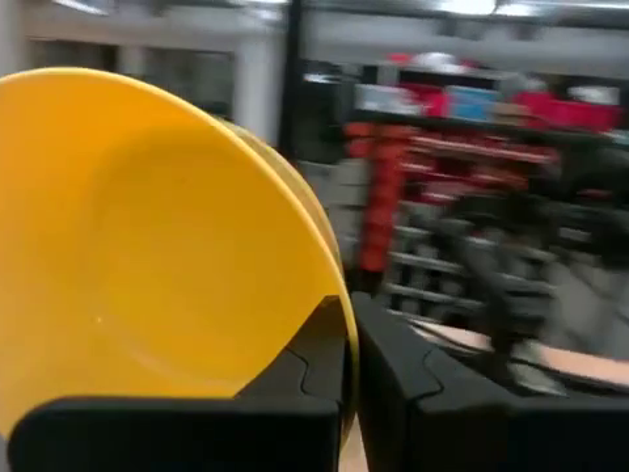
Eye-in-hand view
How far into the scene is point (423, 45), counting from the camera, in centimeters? Approximately 386.9 cm.
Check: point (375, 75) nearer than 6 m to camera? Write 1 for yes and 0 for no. 1
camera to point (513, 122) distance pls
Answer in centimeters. Its depth is about 202.2 cm.
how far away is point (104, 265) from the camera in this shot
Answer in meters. Estimated at 0.148 m.
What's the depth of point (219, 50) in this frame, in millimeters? Depth: 3617 mm.
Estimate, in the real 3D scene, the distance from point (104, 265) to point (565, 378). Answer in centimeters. Looks like 71.3 cm.
